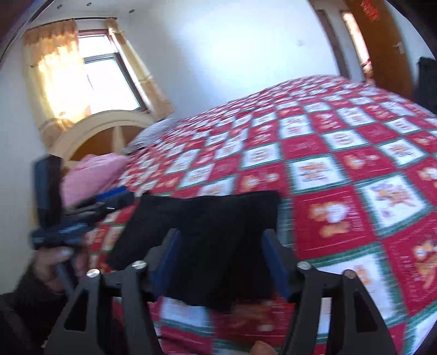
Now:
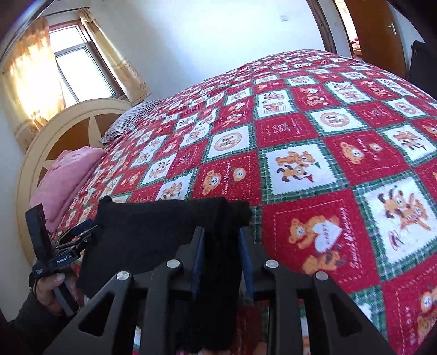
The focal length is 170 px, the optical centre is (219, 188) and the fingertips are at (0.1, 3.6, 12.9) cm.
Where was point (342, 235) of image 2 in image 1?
[349, 212]
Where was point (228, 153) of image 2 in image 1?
[261, 163]
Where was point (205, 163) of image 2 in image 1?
[242, 171]
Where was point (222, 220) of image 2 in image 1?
[272, 206]
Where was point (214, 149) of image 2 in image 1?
[248, 161]
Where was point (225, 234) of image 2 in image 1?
[272, 215]
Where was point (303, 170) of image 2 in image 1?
[319, 174]
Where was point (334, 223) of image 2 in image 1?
[342, 205]
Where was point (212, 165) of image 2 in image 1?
[248, 172]
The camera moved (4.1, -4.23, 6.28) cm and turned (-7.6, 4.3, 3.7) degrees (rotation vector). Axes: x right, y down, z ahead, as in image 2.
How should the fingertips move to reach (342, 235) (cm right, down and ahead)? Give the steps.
In image 1: (349, 212)
Lens distortion: too large to triangulate
Depth ~ 11.0 cm
Right of the camera ~ 10.4 cm
Down from the camera ~ 4.0 cm
From the fingertips = (right, down, depth) - fingertips = (10.4, 4.0, 11.0) - (0.1, 3.6, 12.9) = (10.3, 0.4, -1.9) cm
If I closed now, would that point be between the fingertips? no
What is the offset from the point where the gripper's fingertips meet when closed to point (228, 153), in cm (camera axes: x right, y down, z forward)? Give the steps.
In image 1: (261, 163)
Lens distortion: too large to triangulate
Depth ~ 26.4 cm
Right of the camera = (x - centre x) * depth / focal length = (228 - 219) * 26.4 / 170 = 1.4 cm
Down from the camera = (y - centre y) * depth / focal length = (153 - 188) * 26.4 / 170 = -5.4 cm
From the fingertips = (right, down, depth) - fingertips = (1.4, -5.4, 26.4) - (0.1, 3.6, 12.9) = (1.3, -9.0, 13.5) cm
If I closed now, would that point be between the fingertips? no
